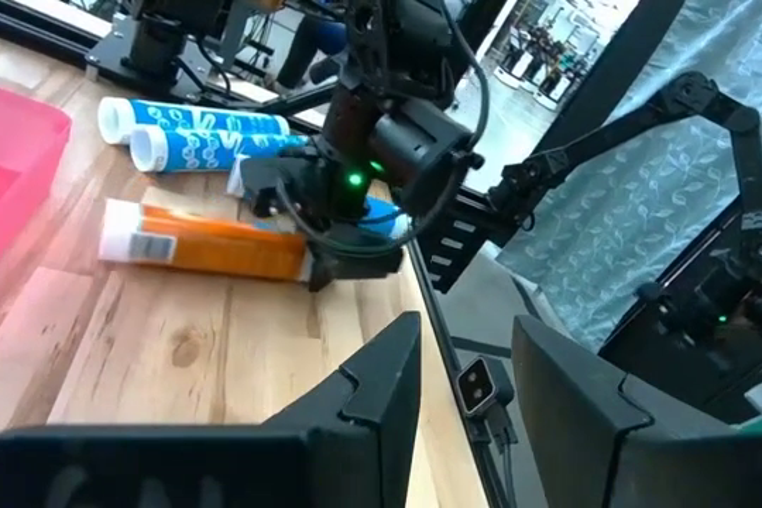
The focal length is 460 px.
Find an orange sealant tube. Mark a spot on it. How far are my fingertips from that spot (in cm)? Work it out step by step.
Where the fingertips would meet: at (477, 337), depth ≈ 11.0 cm
Orange sealant tube: at (154, 234), depth ≈ 36.9 cm
Ahead = object depth - fingertip depth = 36.9 - 11.0 = 25.9 cm
Right of the fingertips ≈ -23.8 cm
Down from the fingertips ≈ -3.8 cm
Total distance = √(ahead² + right² + down²) = √(25.9² + (-23.8)² + (-3.8)²) = 35.4 cm
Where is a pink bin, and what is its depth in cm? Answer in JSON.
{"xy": [26, 127], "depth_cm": 37.5}
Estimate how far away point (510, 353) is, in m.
2.128
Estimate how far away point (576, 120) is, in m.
2.415
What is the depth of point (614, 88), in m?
2.297
